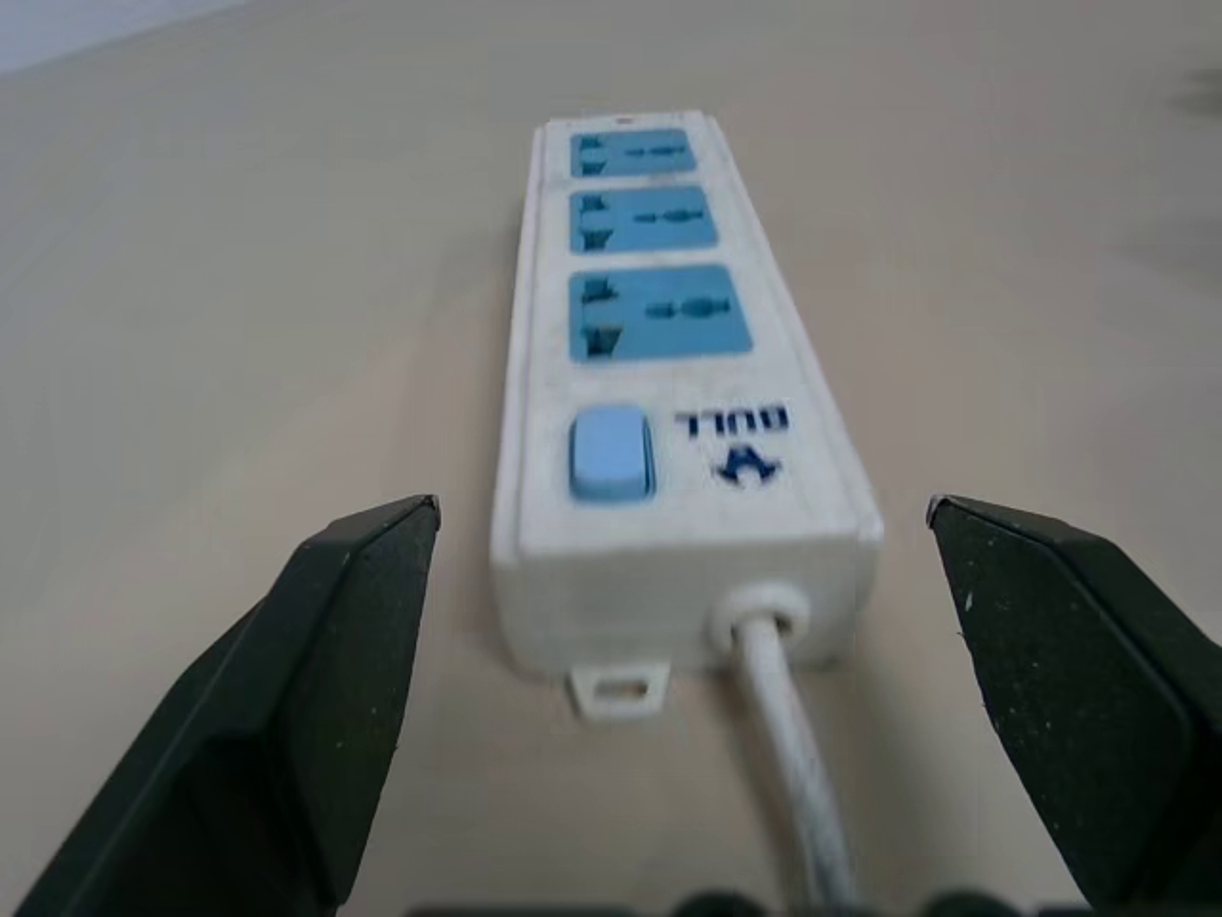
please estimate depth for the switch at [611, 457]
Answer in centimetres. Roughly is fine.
approximately 11 cm
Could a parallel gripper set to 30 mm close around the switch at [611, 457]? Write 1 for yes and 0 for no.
1
